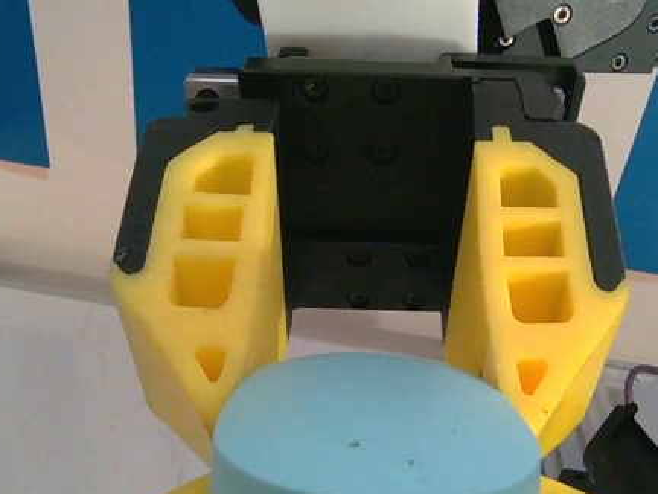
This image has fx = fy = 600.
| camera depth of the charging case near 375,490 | 6 centimetres. |
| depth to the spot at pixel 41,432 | 53 centimetres. |
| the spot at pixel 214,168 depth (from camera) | 12 centimetres. |
